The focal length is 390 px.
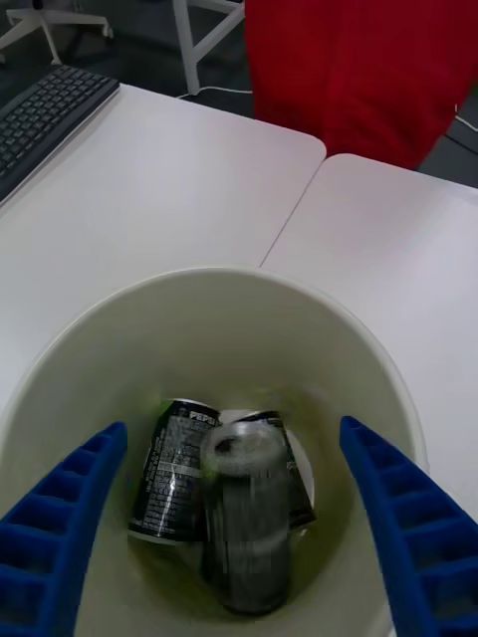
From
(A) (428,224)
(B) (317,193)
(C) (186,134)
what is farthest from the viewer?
(C) (186,134)

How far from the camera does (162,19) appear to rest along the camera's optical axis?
101.23 inches

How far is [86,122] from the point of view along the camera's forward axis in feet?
2.265

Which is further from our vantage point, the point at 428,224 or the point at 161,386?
the point at 428,224

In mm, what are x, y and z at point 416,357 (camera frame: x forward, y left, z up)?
(434, -199, -41)

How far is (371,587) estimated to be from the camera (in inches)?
6.87

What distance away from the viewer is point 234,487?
25.9 centimetres

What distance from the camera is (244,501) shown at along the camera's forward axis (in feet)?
0.843

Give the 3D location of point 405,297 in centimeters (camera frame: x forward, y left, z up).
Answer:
(47.0, -20.3, 2.8)

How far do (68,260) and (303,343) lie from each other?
0.411 meters

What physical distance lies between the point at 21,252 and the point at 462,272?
59.6 cm

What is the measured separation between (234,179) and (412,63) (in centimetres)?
28.6

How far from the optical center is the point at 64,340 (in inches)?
8.55

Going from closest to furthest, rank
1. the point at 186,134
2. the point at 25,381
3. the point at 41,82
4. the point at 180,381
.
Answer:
1. the point at 25,381
2. the point at 180,381
3. the point at 186,134
4. the point at 41,82

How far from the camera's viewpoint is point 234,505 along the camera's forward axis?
0.257 meters

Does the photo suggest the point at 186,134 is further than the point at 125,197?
Yes

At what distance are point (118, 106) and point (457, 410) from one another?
2.378 feet

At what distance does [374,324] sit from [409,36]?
0.382 metres

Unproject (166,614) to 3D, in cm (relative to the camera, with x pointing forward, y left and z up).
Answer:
(24.3, 4.4, -18.4)

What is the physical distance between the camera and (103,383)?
26.0 centimetres

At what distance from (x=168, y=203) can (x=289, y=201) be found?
0.176 metres

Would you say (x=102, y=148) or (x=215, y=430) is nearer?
(x=215, y=430)

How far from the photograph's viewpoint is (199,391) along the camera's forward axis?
34.2 cm
